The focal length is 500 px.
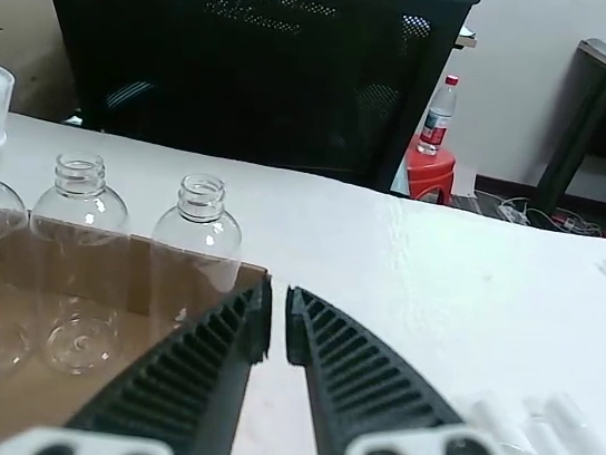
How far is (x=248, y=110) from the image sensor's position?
596 mm

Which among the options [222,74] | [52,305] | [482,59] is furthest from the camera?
[482,59]

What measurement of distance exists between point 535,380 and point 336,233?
16.8 centimetres

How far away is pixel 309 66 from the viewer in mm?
542

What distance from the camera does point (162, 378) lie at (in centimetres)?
9.7

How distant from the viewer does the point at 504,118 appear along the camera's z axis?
2.055 meters

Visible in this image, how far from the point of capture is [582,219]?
6.932 feet

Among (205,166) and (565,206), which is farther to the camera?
(565,206)

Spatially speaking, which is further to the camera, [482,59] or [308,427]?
[482,59]

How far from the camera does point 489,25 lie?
1870 millimetres

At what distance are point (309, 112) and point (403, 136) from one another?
0.124 meters

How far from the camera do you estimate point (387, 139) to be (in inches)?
24.79

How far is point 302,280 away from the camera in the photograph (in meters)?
0.340

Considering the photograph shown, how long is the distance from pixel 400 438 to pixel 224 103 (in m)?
0.553

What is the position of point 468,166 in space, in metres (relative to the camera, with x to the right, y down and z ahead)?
(0.716, -0.263, 2.181)

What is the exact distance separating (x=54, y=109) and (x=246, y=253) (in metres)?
1.372

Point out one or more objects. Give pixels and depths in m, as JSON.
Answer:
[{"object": "black chair", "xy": [269, 50], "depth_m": 0.528}]

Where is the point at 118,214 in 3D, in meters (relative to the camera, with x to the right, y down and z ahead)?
(-0.083, -0.006, 0.225)
